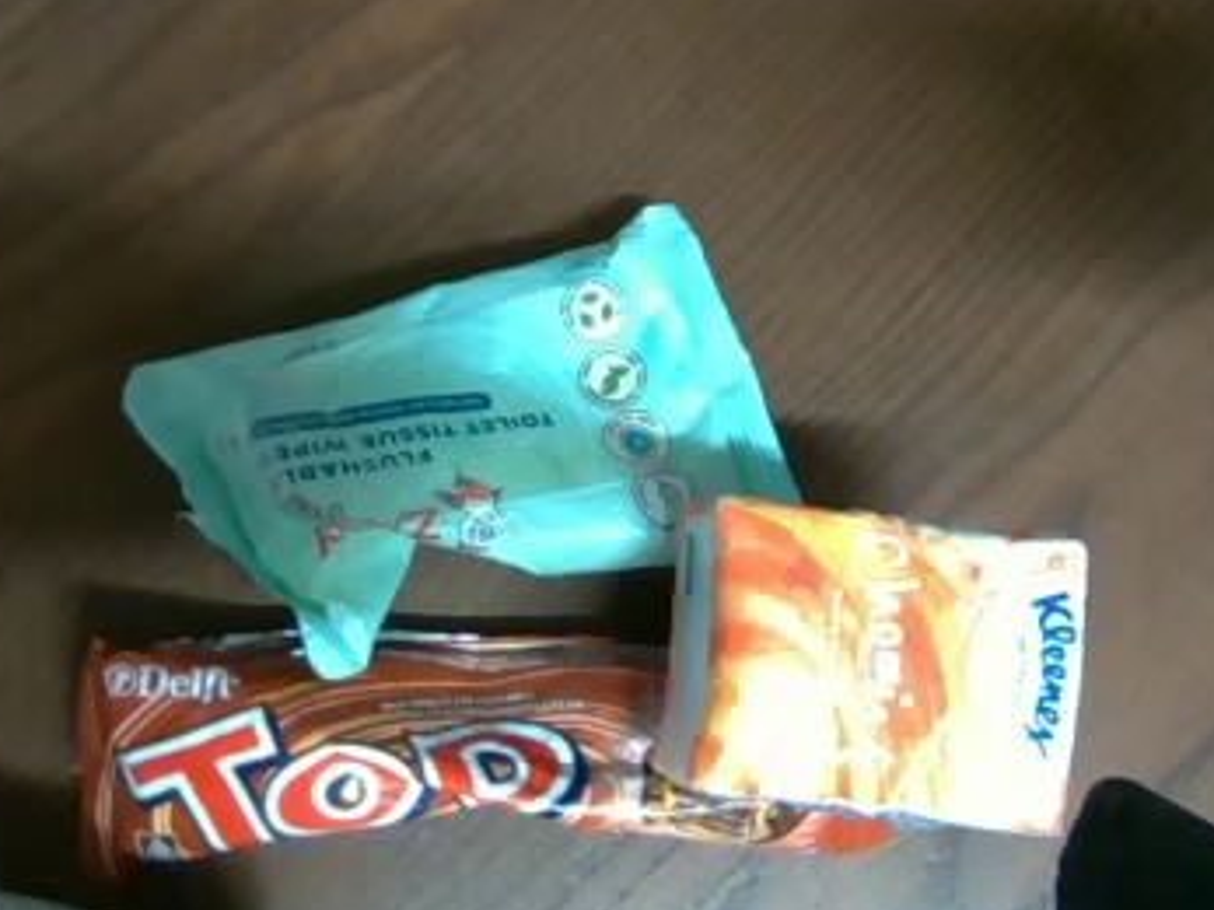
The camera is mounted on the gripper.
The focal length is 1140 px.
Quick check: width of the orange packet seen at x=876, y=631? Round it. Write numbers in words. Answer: five centimetres
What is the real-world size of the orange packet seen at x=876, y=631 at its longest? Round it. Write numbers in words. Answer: seven centimetres
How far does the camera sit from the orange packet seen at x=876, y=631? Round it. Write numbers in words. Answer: twenty centimetres
